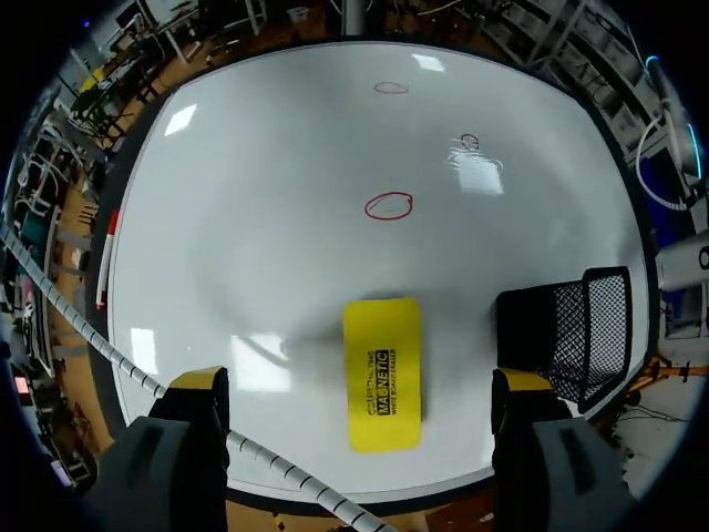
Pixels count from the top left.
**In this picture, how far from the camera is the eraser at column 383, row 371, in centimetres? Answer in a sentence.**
The eraser at column 383, row 371 has a depth from the camera of 13.8 centimetres.

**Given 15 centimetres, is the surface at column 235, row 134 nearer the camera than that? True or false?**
False

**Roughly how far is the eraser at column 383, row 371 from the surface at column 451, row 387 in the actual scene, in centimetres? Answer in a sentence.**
Measured in 3D, the distance from the eraser at column 383, row 371 to the surface at column 451, row 387 is 6.8 centimetres.

